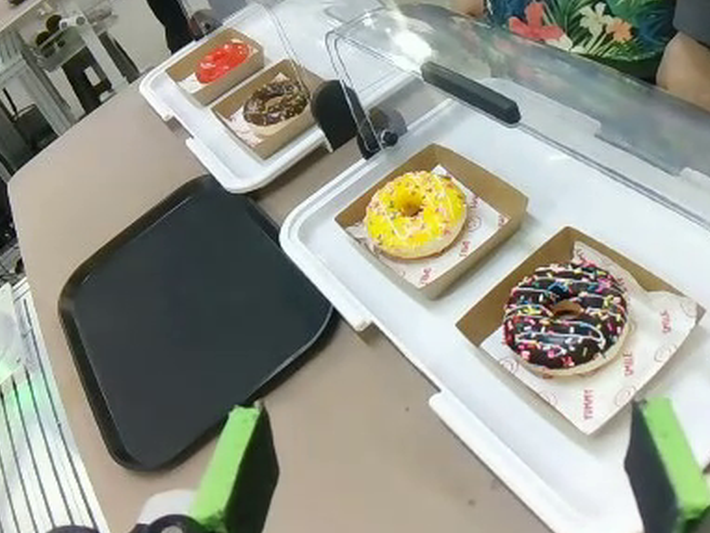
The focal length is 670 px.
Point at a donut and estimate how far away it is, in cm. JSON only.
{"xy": [565, 316], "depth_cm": 47.1}
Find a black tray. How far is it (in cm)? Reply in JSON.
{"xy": [190, 312], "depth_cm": 65.4}
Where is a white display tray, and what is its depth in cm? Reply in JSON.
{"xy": [565, 474], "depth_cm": 42.6}
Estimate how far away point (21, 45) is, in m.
1.92
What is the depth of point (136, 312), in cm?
67.8
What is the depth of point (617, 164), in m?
0.36
